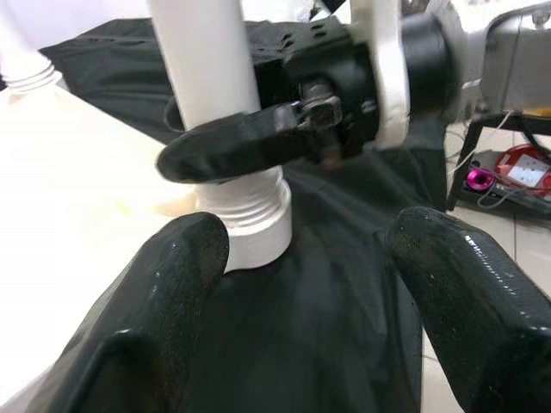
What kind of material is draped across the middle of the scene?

Black sheeting

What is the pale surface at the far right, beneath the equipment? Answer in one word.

Floor

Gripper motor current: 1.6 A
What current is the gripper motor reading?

1.6 A

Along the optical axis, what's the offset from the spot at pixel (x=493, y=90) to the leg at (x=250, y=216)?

4.5 centimetres

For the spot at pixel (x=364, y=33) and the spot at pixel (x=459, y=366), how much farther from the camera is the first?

6.2 centimetres

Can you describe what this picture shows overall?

Two black gripper fingers frame the bottom of the view, and another robot arm with a black gripper reaches in from the right beside a white cylinder with a ridged end. Black sheeting spreads out behind and below them, with a bright white area on the left. At the right edge, pale floor tiles and some equipment with a red round item are visible.

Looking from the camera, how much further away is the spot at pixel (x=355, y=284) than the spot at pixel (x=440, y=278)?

13.2 centimetres

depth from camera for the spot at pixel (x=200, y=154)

13.8 centimetres

